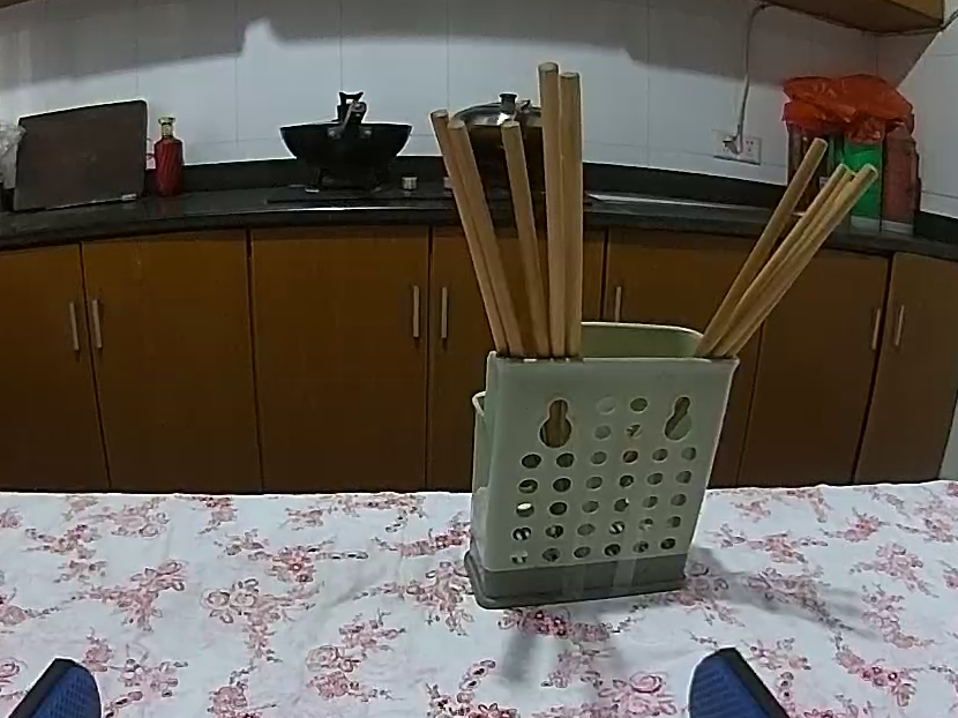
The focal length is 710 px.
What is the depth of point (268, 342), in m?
1.482
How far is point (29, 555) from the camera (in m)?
0.413
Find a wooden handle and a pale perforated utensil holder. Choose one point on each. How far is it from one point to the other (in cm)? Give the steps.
Wooden handle: pixel (721, 319), depth: about 32.7 cm
Pale perforated utensil holder: pixel (593, 454), depth: about 34.8 cm
Offset across the image: about 9.4 cm
Depth offset = 34.8 - 32.7 = 2.1 cm
Total distance = sqrt(offset across the image^2 + depth offset^2) = sqrt(9.4^2 + 2.1^2) = 9.6 cm
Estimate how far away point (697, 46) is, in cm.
171.7
